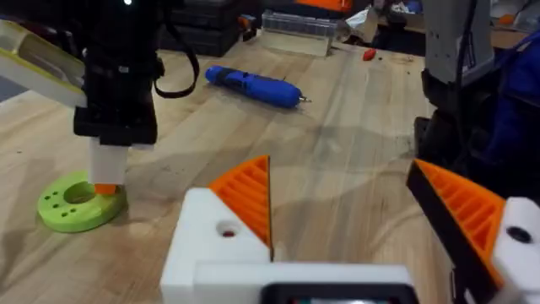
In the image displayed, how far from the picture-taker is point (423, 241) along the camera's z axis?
0.36 m

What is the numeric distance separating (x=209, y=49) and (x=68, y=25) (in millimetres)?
554

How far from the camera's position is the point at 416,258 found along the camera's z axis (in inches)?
13.29

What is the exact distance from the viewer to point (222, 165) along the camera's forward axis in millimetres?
443

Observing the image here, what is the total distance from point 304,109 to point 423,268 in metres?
0.35

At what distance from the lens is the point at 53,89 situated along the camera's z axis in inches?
9.88

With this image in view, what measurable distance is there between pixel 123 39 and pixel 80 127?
83 mm

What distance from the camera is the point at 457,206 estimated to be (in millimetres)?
167

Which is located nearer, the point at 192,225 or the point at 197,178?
the point at 192,225

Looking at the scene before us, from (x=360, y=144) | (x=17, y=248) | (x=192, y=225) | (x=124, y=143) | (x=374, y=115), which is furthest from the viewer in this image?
(x=374, y=115)

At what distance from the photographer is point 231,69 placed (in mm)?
620

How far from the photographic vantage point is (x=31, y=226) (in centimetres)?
34.0

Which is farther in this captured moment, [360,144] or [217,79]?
[217,79]

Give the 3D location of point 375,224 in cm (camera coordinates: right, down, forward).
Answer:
(13.2, 8.4, 37.4)

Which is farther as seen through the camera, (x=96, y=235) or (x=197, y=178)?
(x=197, y=178)

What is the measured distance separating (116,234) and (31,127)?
11.51 inches

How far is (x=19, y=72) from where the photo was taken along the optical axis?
0.774 ft

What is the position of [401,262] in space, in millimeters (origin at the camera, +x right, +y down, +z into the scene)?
(145, 116, 333)

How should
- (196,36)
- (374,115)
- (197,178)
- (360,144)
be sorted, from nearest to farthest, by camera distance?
1. (197,178)
2. (360,144)
3. (374,115)
4. (196,36)

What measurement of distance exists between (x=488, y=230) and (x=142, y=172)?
390 mm

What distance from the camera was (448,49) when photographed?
365mm

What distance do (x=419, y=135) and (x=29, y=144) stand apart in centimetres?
61.4

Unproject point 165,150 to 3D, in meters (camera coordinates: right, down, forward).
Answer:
(-0.153, -0.007, 0.462)
